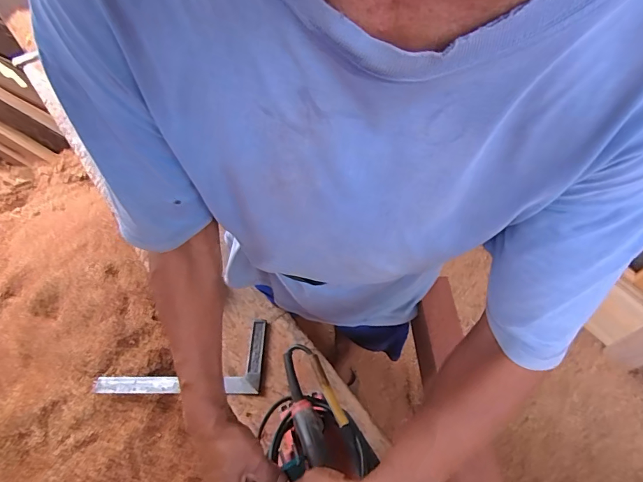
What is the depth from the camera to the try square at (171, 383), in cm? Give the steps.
Edges: (93, 382), (262, 382)
Physical span across the view ≈ 31.1 cm
Apparent span = 262 − 93 = 169 px
Focal length ≈ 390 px
Distance from the camera = focal length × physical span / apparent span = 390 × 31.1 / 169 = 71.8 cm
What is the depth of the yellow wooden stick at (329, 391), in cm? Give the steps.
Edges: (311, 354), (345, 425)
Physical span across the view ≈ 11.4 cm
Apparent span = √((345 − 311)² + (425 − 354)²) = 79 px
Distance from the camera = focal length × physical span / apparent span = 390 × 11.4 / 79 = 56.3 cm
